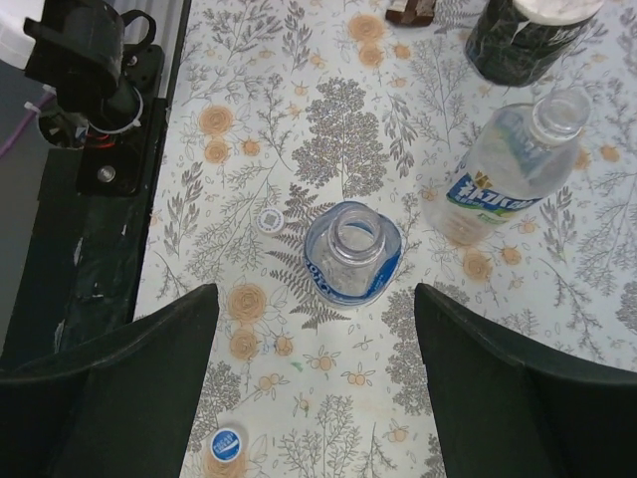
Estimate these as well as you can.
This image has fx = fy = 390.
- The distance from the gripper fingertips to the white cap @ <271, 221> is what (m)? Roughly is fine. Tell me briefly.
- Estimated at 0.27 meters.
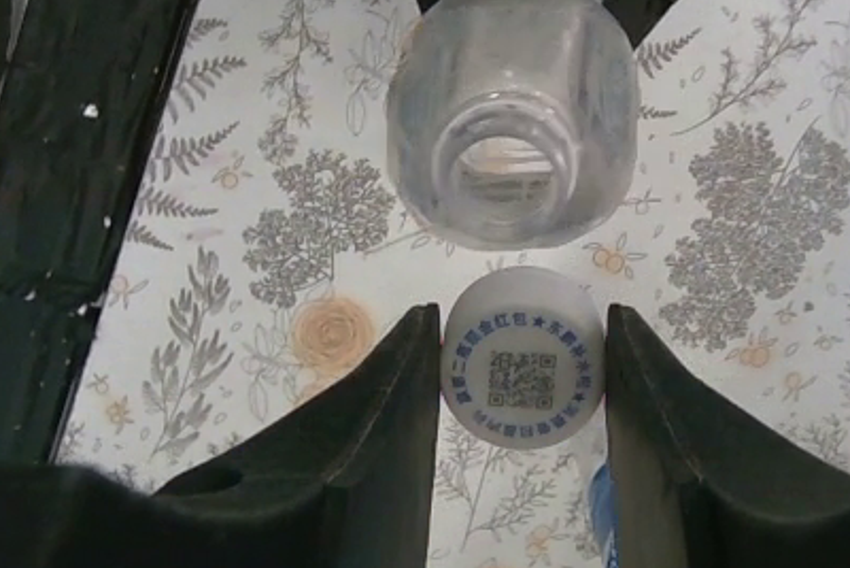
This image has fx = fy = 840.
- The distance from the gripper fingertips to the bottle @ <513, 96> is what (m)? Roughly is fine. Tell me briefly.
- Estimated at 0.06 meters.
